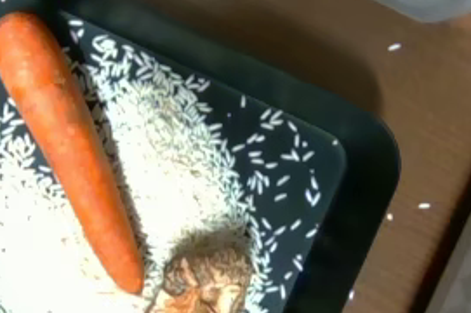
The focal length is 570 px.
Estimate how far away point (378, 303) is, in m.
0.284
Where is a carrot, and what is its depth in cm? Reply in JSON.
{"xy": [28, 56], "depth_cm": 23.8}
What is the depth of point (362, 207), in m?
0.262
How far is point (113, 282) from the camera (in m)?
0.269
